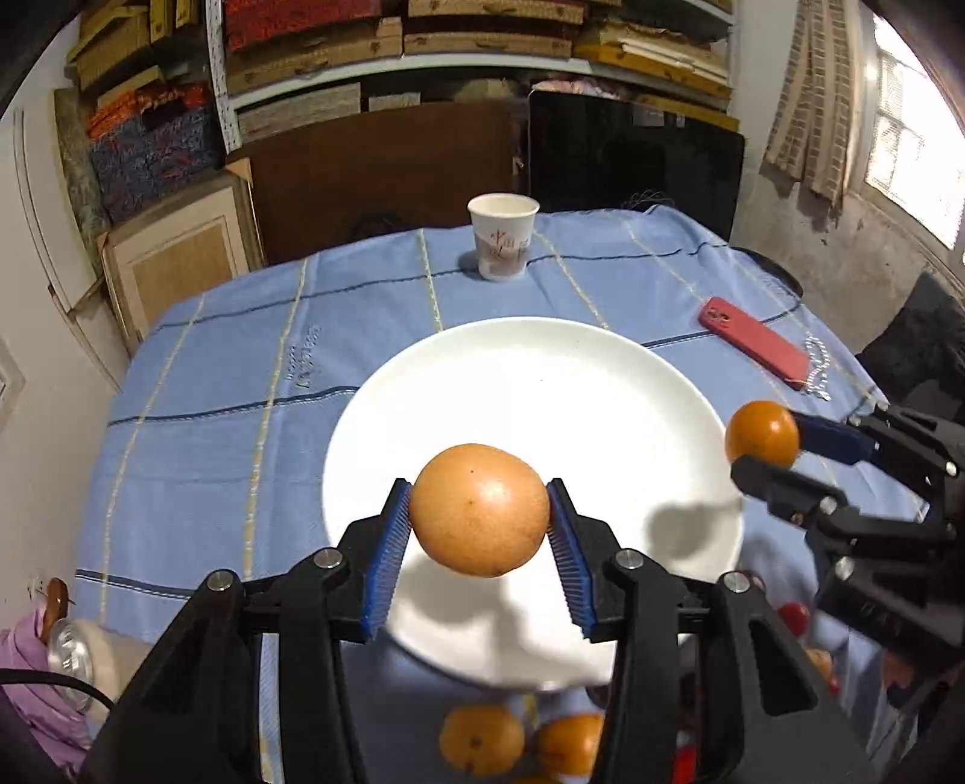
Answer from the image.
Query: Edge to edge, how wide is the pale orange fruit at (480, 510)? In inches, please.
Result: Around 1.7 in.
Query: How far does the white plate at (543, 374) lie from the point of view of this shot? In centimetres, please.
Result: Around 28.6 cm.
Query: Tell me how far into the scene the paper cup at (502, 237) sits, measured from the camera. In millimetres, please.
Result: Around 349 mm.
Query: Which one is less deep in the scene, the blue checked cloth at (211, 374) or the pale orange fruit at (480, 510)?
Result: The pale orange fruit.
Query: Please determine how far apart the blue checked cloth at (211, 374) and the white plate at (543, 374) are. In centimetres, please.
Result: Around 32.0 cm.
